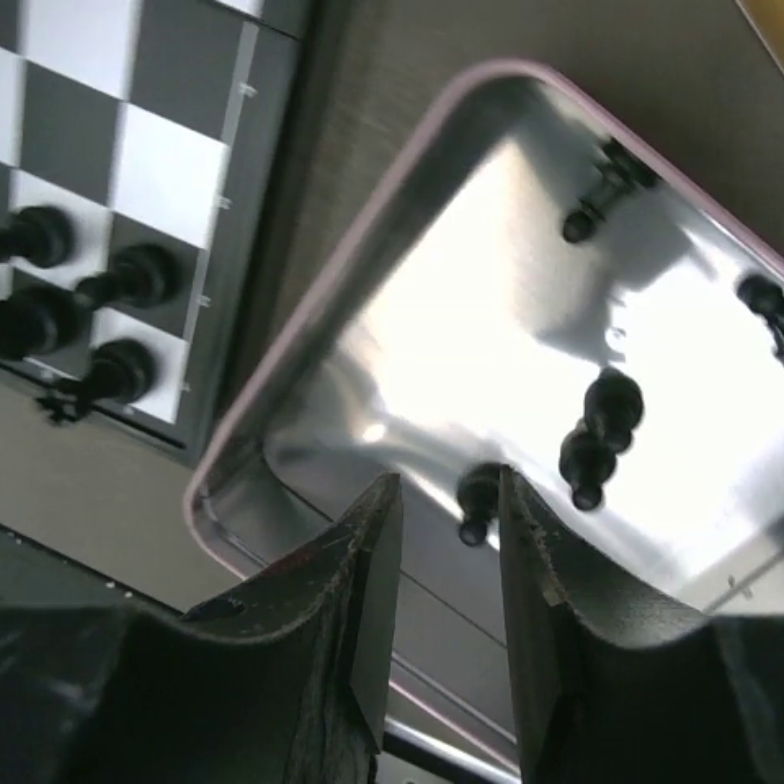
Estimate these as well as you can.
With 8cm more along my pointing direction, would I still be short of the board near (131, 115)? Yes.
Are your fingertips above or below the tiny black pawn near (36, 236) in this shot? In the shot, the fingertips are below the tiny black pawn near (36, 236).
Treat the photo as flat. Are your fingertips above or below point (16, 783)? The fingertips appear above point (16, 783) in the photo.
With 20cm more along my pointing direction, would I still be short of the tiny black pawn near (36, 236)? No.
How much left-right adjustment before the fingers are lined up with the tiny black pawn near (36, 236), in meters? Just about 0.140m left.
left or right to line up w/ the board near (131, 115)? Should be left.
